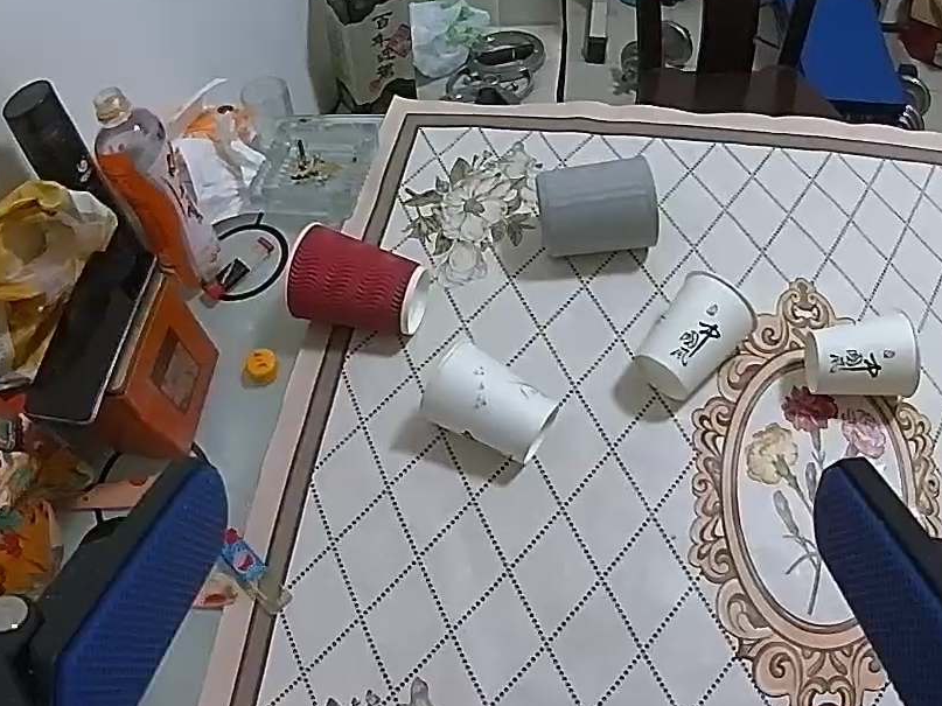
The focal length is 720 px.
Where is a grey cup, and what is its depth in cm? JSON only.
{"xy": [604, 205], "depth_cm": 62.6}
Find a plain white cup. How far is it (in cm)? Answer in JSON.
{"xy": [707, 322], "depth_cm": 55.0}
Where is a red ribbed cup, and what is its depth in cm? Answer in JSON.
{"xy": [344, 279], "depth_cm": 59.0}
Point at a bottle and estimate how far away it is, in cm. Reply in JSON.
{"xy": [137, 159], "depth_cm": 55.3}
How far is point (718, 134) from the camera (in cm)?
78.4
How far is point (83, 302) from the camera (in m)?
0.520
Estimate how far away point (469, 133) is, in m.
0.803
